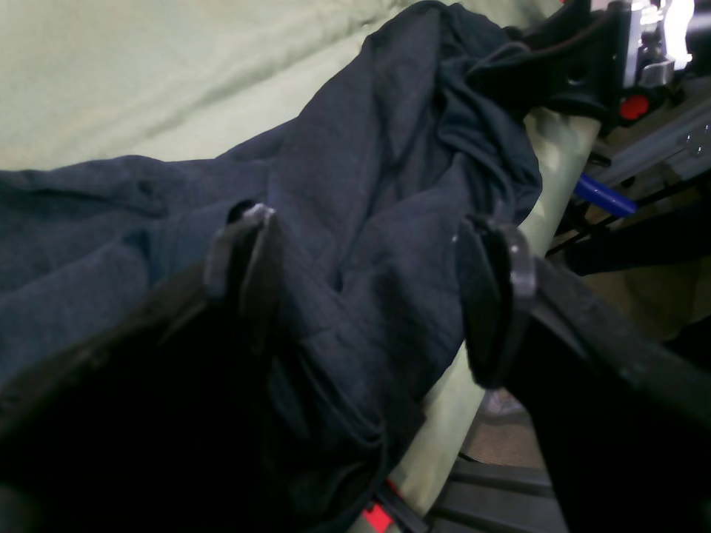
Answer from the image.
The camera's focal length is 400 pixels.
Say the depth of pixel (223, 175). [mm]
196
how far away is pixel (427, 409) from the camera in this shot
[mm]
193
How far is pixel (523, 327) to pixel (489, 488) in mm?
238
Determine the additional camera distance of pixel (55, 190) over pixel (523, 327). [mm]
93
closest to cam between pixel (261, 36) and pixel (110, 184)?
pixel (110, 184)
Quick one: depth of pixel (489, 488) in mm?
260
